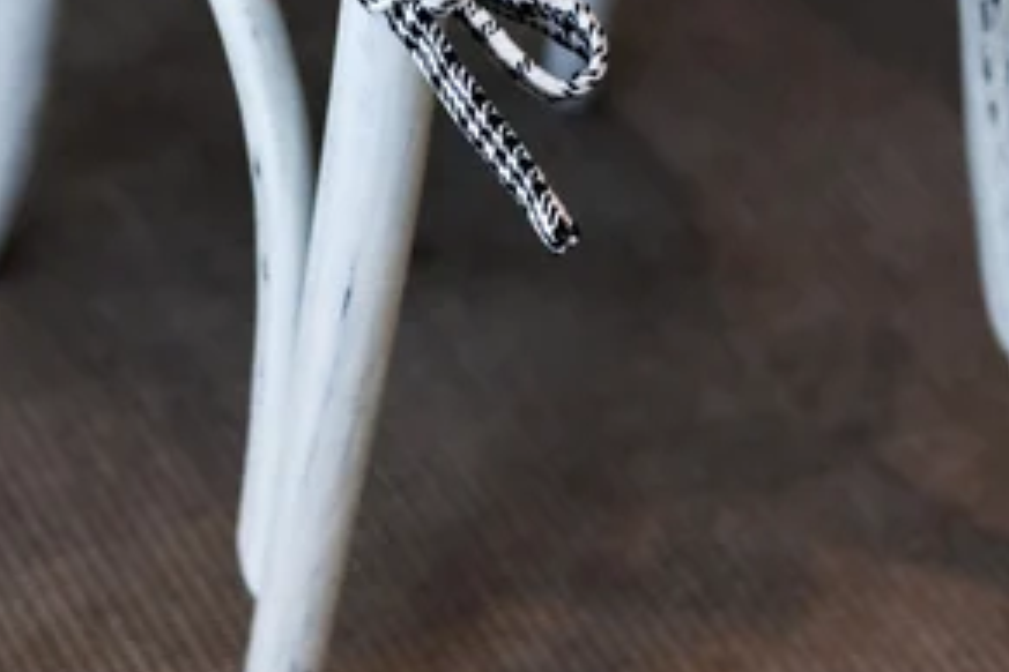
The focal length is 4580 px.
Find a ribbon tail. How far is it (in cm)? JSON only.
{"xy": [487, 129], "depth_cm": 159.3}
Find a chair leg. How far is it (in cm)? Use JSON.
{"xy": [324, 427], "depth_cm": 173.5}
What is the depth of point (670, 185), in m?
2.189
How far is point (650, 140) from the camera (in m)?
2.215
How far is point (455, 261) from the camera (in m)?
2.142
